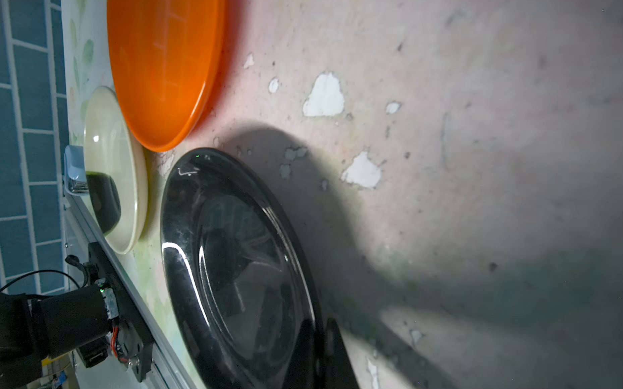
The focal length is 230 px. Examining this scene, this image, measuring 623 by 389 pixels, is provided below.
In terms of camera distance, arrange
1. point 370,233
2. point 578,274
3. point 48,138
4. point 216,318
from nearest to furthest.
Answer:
point 578,274
point 370,233
point 216,318
point 48,138

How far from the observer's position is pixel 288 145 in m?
0.115

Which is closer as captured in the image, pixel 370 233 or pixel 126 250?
pixel 370 233

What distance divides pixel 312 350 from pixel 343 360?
1.1 centimetres

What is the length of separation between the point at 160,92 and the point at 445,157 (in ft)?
0.634

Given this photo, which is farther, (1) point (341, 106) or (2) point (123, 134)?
(2) point (123, 134)

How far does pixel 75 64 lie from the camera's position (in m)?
0.323

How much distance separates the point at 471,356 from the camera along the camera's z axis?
7.5 centimetres

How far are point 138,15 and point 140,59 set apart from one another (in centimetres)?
2.7

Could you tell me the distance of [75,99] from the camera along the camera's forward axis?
13.47 inches

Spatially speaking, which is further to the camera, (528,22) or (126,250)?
(126,250)

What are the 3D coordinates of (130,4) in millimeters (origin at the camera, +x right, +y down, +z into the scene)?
(-132, -129, 172)

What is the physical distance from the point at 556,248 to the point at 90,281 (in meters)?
0.466

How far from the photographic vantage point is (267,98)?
0.394 ft

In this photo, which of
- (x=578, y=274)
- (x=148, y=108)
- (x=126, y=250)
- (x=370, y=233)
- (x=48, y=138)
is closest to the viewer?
(x=578, y=274)

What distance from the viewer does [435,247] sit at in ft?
0.261

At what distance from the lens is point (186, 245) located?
163mm

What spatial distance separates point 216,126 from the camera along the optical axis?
0.148 m

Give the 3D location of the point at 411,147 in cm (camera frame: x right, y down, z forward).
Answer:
(3.6, -1.6, 8.1)

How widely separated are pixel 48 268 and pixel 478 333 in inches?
29.55

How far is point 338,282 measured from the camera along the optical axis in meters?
0.104

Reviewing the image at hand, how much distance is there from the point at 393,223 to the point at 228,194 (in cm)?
8.6

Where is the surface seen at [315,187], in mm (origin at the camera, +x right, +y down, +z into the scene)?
(2, -3, 108)
